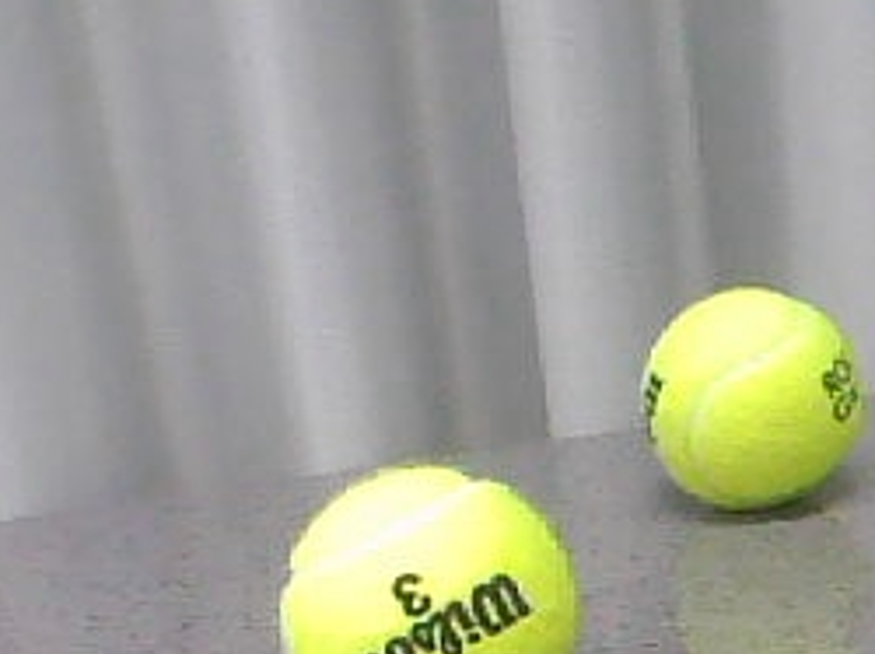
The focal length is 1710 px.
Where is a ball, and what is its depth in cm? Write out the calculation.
Position in the image: (428, 606)
Edge pixels: (289, 580), (571, 650)
Size in pixels = √((571 − 289)² + (650 − 580)²) = 291 px
True size ≈ 6.5 cm
Distance = focal length × true size / size in pixels = 1710 × 6.5 / 291 = 38.2 cm
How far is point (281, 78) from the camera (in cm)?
61.8
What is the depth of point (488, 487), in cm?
39.2
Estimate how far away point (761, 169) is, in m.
0.66
